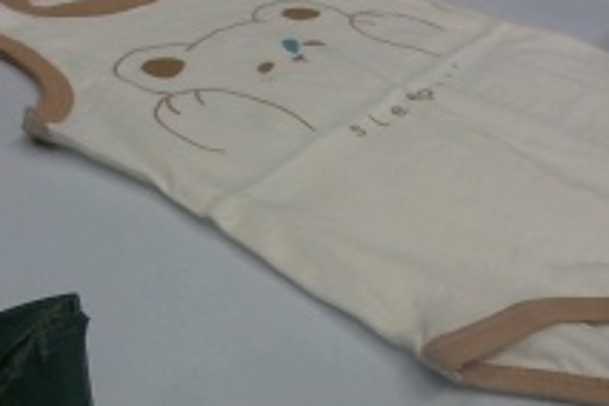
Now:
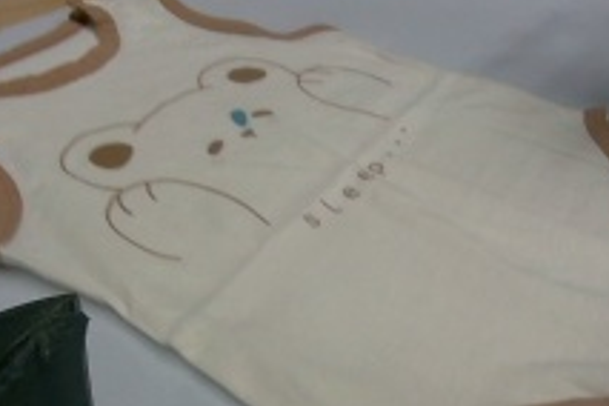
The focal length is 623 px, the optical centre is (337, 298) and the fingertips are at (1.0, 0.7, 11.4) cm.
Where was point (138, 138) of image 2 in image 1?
[191, 56]
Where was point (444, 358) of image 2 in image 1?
[488, 250]
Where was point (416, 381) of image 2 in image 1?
[457, 266]
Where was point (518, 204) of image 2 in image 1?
[571, 132]
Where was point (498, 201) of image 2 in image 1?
[550, 128]
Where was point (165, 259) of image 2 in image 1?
[208, 150]
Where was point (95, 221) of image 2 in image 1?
[143, 116]
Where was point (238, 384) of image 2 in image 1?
[274, 254]
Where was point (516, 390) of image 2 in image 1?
[562, 282]
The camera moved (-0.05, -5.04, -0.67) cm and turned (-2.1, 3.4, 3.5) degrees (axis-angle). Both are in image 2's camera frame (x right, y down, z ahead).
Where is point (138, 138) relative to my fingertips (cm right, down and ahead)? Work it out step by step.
Match in image 1: (191, 56)
Lens distortion: small
Without the rotation = (191, 56) rotated by (2.1, -3.4, -3.5) degrees = (133, 36)
Shift in y = 36 - 138 = -102 px
Pixels from centre = 36 - 298 = -262 px
Depth = (focal length * move down - pixels from centre * move ahead) / shift = (623 * (-5.04) - (-262) * (-0.67)) / (-102) = (-3139.92 - 175.54) / (-102) = -3315.46 / (-102) = 32.5 cm
Right of the camera = (x - centre x) * depth / focal length = (138 - 337) * 32.5 / 623 = -10.4 cm
Down from the camera = (y - centre y) * depth / focal length = (138 - 298) * 32.5 / 623 = -8.3 cm
From the fingertips = (right, down, depth) - fingertips = (-10.4, -8.3, 32.5) - (1.0, 0.7, 11.4) = (-11.4, -9.0, 21.1) cm
If I closed now, would that point be between the fingertips? no
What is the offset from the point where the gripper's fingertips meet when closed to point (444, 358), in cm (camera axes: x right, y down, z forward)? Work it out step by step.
Match in image 1: (488, 250)
Lens distortion: small
Without the rotation = (488, 250) rotated by (2.1, -3.4, -3.5) degrees = (446, 220)
Shift in y = 220 - 358 = -138 px
Pixels from centre = 220 - 298 = -78 px
Depth = (focal length * move down - pixels from centre * move ahead) / shift = (623 * (-5.04) - (-78) * (-0.67)) / (-138) = (-3139.92 - 52.26) / (-138) = -3192.18 / (-138) = 23.1 cm
Right of the camera = (x - centre x) * depth / focal length = (444 - 337) * 23.1 / 623 = 4.0 cm
Down from the camera = (y - centre y) * depth / focal length = (358 - 298) * 23.1 / 623 = 2.2 cm
From the fingertips = (right, down, depth) - fingertips = (4.0, 2.2, 23.1) - (1.0, 0.7, 11.4) = (3.0, 1.5, 11.7) cm
If I closed now, would that point be between the fingertips? no
